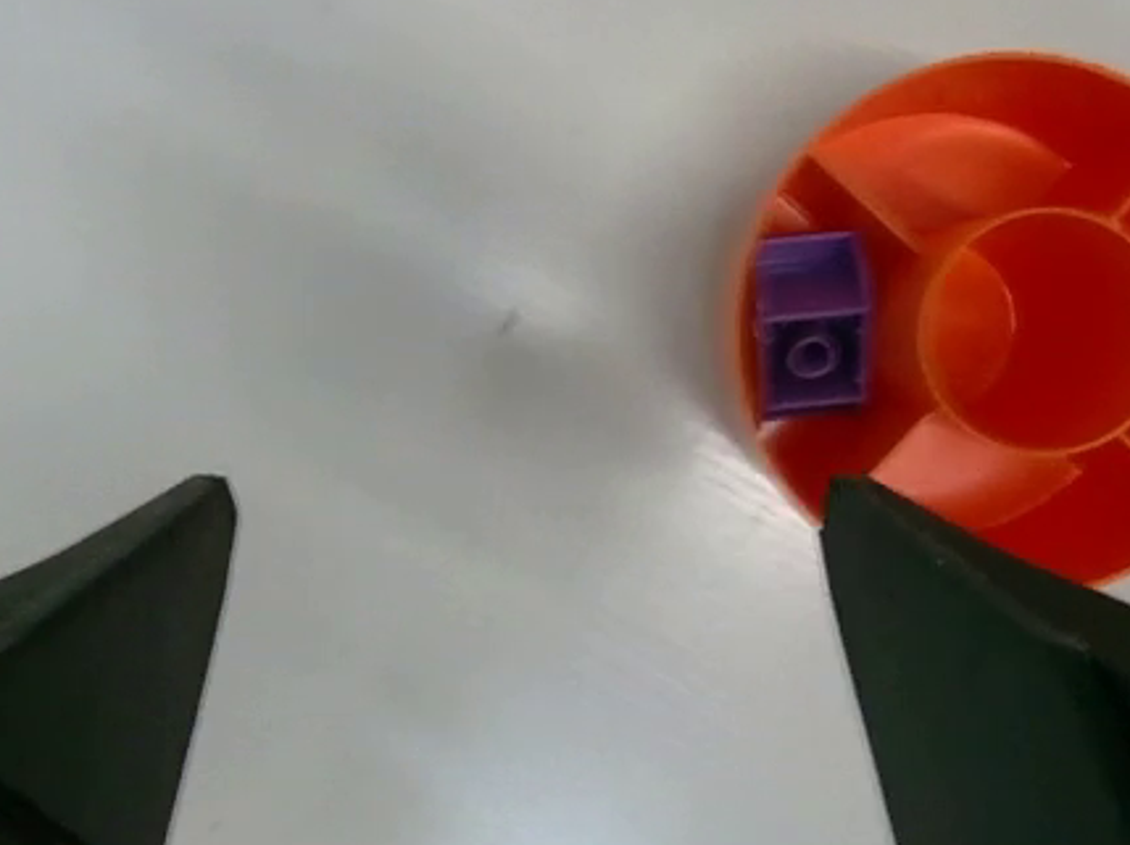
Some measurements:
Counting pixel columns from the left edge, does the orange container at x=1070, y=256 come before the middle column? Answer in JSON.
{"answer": "no"}
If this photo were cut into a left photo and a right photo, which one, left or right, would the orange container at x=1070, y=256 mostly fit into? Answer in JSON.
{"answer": "right"}
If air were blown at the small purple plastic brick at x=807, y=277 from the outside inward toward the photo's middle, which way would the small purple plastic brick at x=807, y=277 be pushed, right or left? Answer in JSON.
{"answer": "left"}
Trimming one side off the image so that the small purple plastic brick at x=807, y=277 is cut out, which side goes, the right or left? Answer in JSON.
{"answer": "right"}
